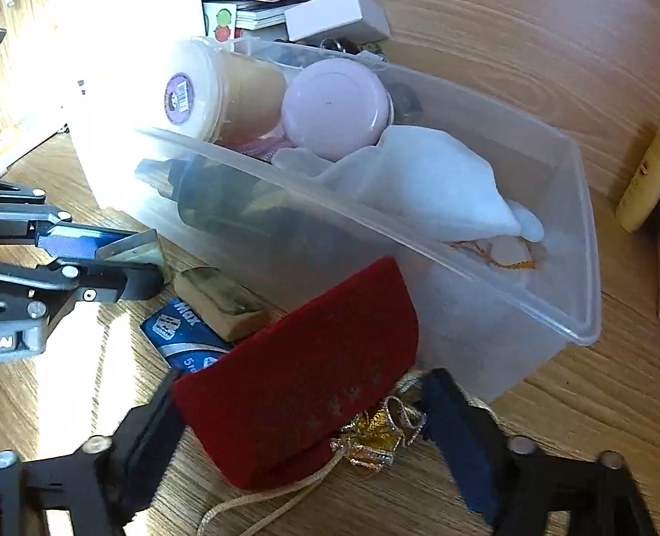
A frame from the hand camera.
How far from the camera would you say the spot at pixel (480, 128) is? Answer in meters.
0.196
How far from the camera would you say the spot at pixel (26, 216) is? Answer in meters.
0.119
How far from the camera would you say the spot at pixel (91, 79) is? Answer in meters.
0.307
